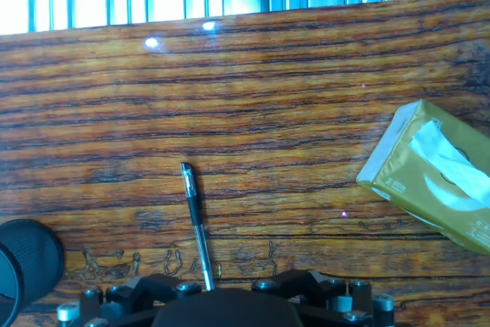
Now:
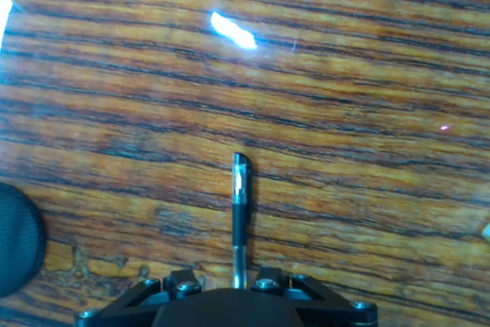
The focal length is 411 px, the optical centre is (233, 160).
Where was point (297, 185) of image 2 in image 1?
[228, 175]
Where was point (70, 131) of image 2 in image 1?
[63, 173]
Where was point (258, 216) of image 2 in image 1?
[207, 201]
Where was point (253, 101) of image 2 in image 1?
[186, 124]
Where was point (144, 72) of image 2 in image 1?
[106, 120]
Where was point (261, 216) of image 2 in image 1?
[209, 202]
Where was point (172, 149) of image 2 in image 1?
[137, 169]
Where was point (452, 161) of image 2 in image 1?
[328, 136]
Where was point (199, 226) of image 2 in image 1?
[168, 217]
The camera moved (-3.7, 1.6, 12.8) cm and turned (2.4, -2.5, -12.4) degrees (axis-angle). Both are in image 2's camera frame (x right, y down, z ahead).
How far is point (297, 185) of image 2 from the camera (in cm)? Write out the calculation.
In image 1: (228, 175)
Lens distortion: small
Corrected for the turn = (228, 175) rotated by (-2.4, 2.5, 12.4) degrees = (241, 193)
Disparity in x = 241 - 297 = -56 px
Pixels from centre = 241 - 233 = 8 px
Depth = (focal length · move right - pixels from centre · move ahead) / disparity = (411 · (-3.7) - 8 · 12.8) / (-56) = (-1520.7 - 102.4) / (-56) = -1623.1 / (-56) = 29.0 cm
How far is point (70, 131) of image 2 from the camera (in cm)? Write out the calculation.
In image 1: (63, 173)
Lens distortion: small
Corrected for the turn = (63, 173) rotated by (-2.4, 2.5, 12.4) degrees = (83, 155)
Disparity in y = 155 - 131 = 24 px
Pixels from centre = 155 - 160 = -5 px
Depth = (focal length · move down - pixels from centre · move ahead) / disparity = (411 · 1.6 - (-5) · 12.8) / 24 = (657.6 - (-64)) / 24 = 721.6 / 24 = 30.1 cm
